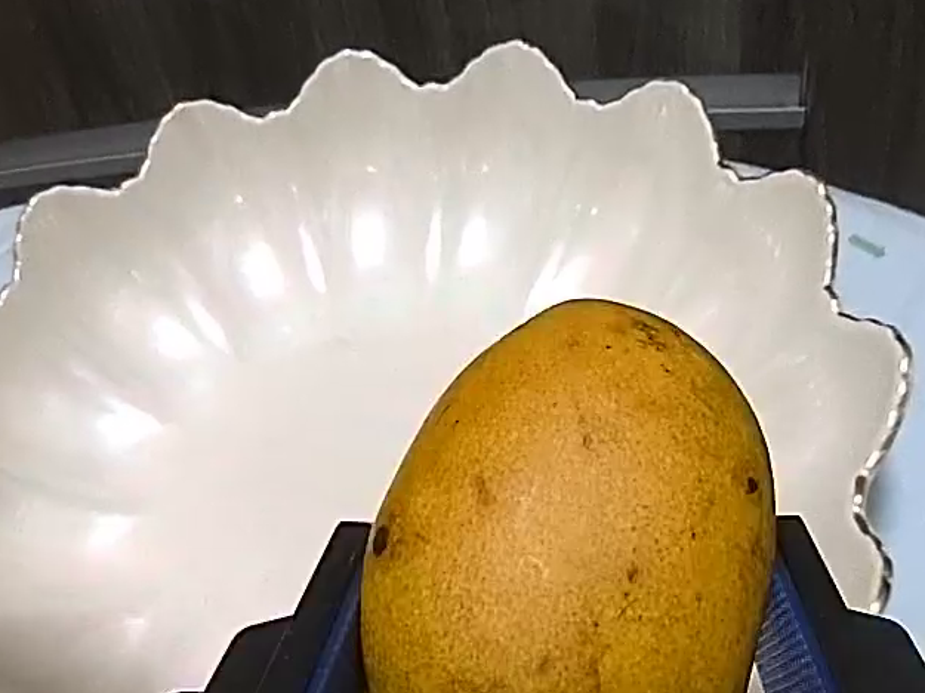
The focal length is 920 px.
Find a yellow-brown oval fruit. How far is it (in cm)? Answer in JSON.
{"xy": [573, 533], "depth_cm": 9.3}
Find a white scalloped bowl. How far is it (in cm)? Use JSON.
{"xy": [212, 359], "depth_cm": 30.3}
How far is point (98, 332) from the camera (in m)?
0.286
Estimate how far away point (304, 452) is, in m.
0.278
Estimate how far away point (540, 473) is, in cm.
9.7
